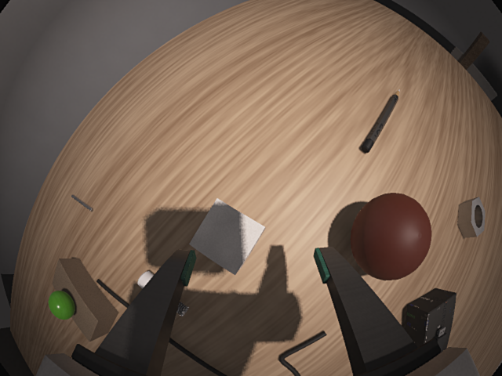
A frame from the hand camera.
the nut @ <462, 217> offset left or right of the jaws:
right 21.9 centimeters
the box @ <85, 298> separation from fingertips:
16.8 centimeters
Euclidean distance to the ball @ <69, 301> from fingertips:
17.5 centimeters
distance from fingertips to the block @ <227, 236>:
3.0 centimeters
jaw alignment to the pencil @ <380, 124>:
right 11.5 centimeters, up 5.5 centimeters
